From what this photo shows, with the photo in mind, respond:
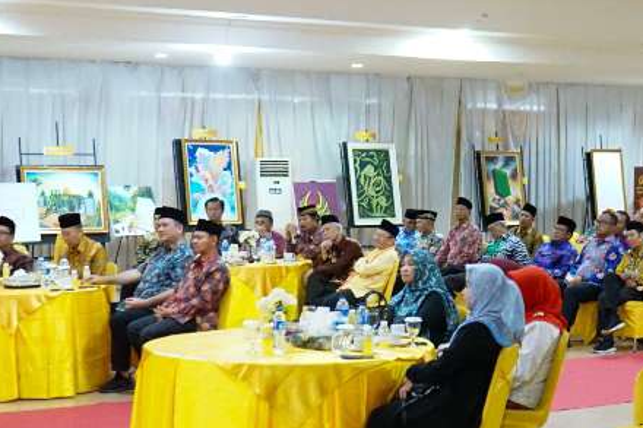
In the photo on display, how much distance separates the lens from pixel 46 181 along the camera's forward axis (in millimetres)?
16619

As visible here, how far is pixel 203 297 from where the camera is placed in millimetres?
9400

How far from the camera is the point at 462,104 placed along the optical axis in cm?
2007

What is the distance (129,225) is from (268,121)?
2.70 metres

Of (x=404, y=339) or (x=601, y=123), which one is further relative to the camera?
(x=601, y=123)

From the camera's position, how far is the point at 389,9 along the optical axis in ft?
48.4

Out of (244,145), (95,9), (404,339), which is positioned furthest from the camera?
(244,145)

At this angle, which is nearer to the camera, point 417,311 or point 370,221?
point 417,311

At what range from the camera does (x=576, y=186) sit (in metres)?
21.1

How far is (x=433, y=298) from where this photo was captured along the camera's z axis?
27.1 feet

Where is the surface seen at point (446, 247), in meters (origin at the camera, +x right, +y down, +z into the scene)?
(1.40, 0.38, 14.27)

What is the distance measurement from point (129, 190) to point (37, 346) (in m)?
8.07

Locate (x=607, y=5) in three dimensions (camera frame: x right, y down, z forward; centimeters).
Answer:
(356, -260, 1590)

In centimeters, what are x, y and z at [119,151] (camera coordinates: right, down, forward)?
(-271, -83, 1757)

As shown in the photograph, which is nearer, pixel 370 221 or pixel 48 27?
pixel 48 27

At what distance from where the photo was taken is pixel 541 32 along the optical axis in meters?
15.7

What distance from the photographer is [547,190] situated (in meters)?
20.8

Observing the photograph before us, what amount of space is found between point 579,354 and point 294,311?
5185 millimetres

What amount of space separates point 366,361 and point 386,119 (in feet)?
43.5

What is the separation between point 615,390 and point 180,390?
15.1 ft

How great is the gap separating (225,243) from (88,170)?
2696mm

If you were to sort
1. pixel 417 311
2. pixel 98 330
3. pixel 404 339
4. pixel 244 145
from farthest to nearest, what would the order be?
pixel 244 145 > pixel 98 330 > pixel 417 311 > pixel 404 339

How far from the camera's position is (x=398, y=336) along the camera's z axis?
7.06 m
